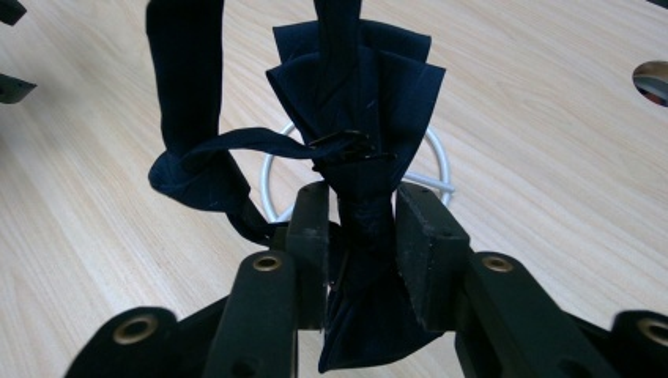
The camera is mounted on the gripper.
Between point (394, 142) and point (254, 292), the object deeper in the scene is point (394, 142).
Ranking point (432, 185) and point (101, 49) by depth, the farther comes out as point (101, 49).
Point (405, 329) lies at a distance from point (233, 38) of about 31.6 cm.
